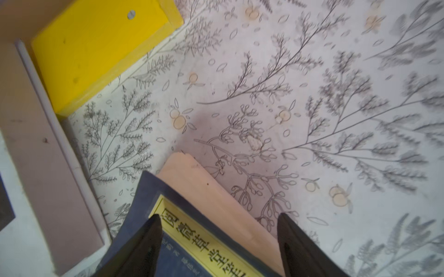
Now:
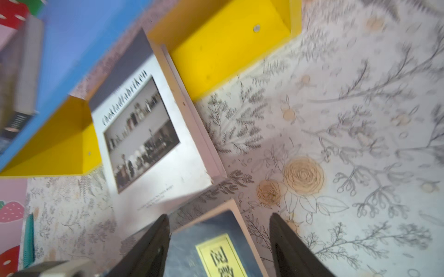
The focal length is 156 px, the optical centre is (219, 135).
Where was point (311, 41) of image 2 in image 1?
[195, 32]
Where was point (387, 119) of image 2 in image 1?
[272, 117]
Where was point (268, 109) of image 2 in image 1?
[156, 118]
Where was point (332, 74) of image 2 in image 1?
[218, 70]
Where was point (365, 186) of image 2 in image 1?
[260, 197]
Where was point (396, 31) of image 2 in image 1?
[270, 22]
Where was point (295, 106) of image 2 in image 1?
[185, 111]
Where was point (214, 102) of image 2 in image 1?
[92, 115]
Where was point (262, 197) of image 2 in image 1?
hidden
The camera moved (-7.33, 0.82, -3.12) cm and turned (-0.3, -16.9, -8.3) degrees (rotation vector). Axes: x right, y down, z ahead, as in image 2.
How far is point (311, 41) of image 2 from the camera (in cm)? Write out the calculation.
Same point in image 1: (195, 32)
Lens distortion: small, but non-square pixels can throw off triangulation
Estimated depth ≈ 18.5 cm
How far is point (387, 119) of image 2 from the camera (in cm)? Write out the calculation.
Same point in image 1: (272, 117)
Lens distortion: small
With the camera's turn undone = (272, 117) rotated by (0.3, 16.9, 8.3) degrees = (333, 126)
Disparity in x = 333 − 387 = -54 px
Pixels from centre = 333 − 219 = 114 px
Depth = (focal length × move right − pixels from centre × move ahead) ÷ disparity = (156 × (-7.33) − 114 × (-3.12)) ÷ (-54) = (-1143.48 − (-355.68)) ÷ (-54) = -787.8 ÷ (-54) = 14.6 cm
